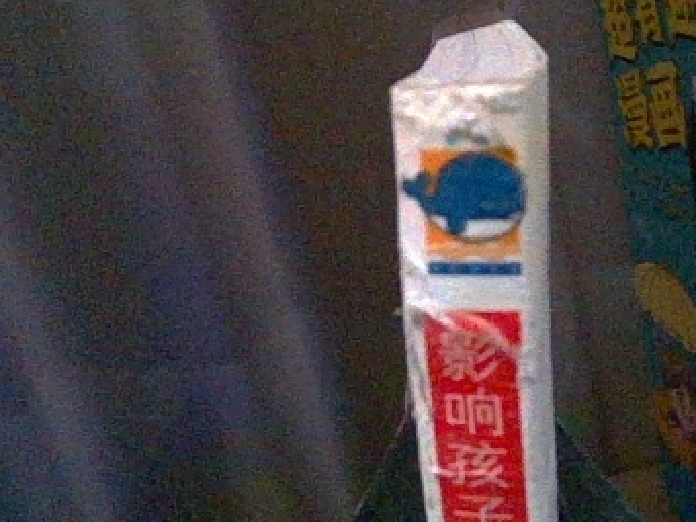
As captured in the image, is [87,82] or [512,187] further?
[87,82]

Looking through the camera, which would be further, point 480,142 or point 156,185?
point 156,185

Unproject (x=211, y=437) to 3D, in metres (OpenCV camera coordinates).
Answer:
(-0.081, 0.106, 0.500)

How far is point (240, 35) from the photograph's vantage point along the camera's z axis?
43.5 centimetres

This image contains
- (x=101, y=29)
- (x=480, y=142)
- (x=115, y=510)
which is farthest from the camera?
(x=115, y=510)

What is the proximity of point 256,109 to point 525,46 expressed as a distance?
0.39 metres

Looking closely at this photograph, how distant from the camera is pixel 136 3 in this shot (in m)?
0.43

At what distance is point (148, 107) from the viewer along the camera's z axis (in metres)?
0.45

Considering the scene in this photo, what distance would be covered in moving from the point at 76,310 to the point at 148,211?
72mm

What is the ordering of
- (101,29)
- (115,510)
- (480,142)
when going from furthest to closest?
(115,510)
(101,29)
(480,142)

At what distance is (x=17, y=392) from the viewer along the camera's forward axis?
48.9cm

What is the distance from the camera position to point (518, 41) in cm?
6.9

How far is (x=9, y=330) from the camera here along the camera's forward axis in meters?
0.48

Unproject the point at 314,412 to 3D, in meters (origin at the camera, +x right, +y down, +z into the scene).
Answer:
(-0.020, 0.091, 0.496)

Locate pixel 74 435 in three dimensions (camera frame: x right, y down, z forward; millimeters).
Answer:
(-162, 103, 499)

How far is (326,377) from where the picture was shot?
0.49 m

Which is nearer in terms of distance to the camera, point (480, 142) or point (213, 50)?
point (480, 142)

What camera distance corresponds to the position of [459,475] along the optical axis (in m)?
0.06

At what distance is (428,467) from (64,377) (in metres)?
0.46

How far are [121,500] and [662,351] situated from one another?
0.34 metres

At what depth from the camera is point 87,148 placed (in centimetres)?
45.2

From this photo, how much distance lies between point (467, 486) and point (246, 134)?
15.88 inches

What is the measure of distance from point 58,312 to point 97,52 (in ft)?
0.49
